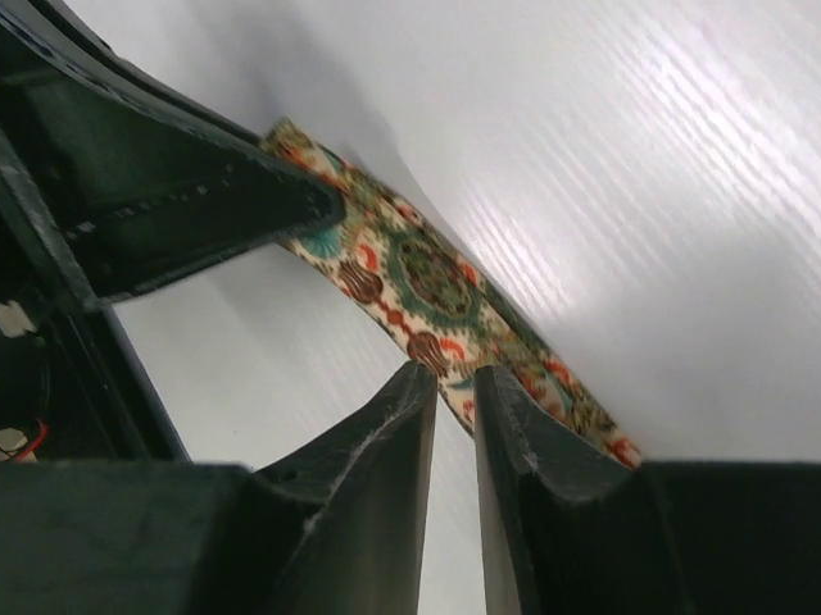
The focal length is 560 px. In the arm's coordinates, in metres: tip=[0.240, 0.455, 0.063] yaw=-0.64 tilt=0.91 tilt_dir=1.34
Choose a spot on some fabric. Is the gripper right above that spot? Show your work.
Fabric: at (385, 256)
Where the gripper would land: (517, 350)
Gap right in the picture ≈ -0.042 m
Gap up in the picture ≈ 0.032 m
Picture right, in the arm's axes = (cos(yaw), sin(yaw)) = (cos(-0.64), sin(-0.64)) = (0.802, -0.597)
Picture up, in the arm's axes = (-sin(yaw), cos(yaw)) = (0.597, 0.802)
Move = gap right · picture right + gap up · picture up = -0.042 · (0.802, -0.597) + 0.032 · (0.597, 0.802) = (-0.015, 0.051) m
Target = tip + move = (0.240, 0.455) + (-0.015, 0.051) = (0.225, 0.506) m
Distance to move = √((-0.015)² + 0.051²) = 0.053 m
Lined up (within 0.02 m)? 0.053 ≥ 0.02, so no
